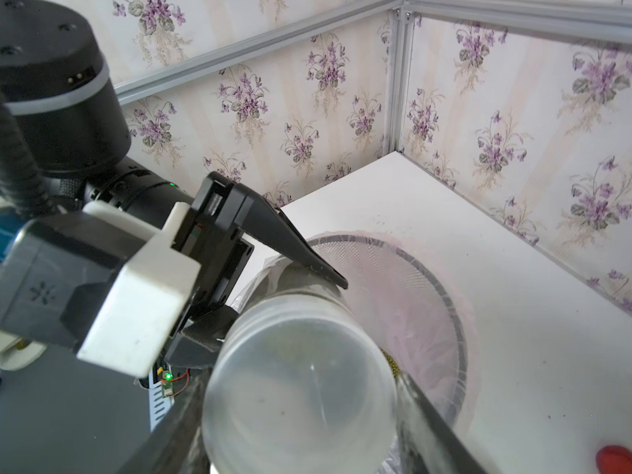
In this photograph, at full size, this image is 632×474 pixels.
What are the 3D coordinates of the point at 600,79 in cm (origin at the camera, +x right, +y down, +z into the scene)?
(46.6, -24.1, 45.1)

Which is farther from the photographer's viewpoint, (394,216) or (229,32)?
(394,216)

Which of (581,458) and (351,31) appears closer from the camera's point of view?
(581,458)

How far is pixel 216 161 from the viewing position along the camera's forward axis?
679 millimetres

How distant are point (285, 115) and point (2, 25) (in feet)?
2.065

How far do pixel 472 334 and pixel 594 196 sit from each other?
1.592ft

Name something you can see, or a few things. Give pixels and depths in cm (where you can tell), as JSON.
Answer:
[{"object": "pink-lined bin", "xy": [453, 313], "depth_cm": 26.2}, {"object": "clear jar", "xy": [301, 394]}]

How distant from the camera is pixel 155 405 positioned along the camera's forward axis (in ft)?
1.613

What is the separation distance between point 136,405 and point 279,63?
2.421 ft

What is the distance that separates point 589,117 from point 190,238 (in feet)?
2.206

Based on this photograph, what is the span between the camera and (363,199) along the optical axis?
0.778 metres

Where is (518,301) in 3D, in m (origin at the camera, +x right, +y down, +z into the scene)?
(0.398, 0.119, 0.541)

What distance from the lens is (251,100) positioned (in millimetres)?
633

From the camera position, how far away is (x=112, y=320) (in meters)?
0.075

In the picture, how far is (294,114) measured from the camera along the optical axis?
0.709 meters

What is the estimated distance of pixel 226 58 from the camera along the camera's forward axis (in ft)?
1.766

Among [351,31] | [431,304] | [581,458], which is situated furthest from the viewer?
[351,31]

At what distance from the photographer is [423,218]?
706mm
